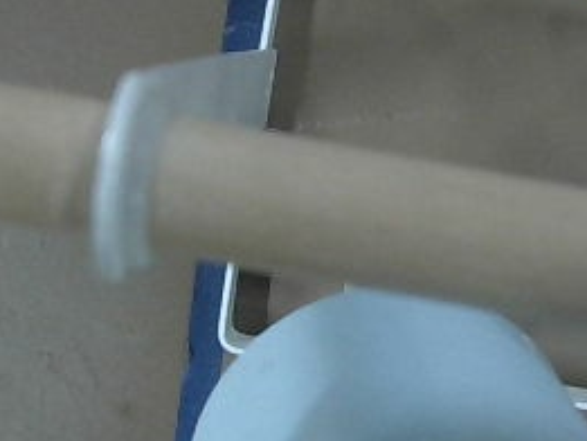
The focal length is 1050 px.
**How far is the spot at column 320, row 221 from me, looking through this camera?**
9.4 cm

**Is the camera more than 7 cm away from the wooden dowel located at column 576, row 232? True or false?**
true

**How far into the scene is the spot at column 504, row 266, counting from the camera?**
9.5 cm

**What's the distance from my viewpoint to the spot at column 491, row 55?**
26.0 cm

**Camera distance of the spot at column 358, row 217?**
9.4 cm

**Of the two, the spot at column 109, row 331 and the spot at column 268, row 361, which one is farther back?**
the spot at column 109, row 331

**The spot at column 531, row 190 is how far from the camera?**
9.8 cm

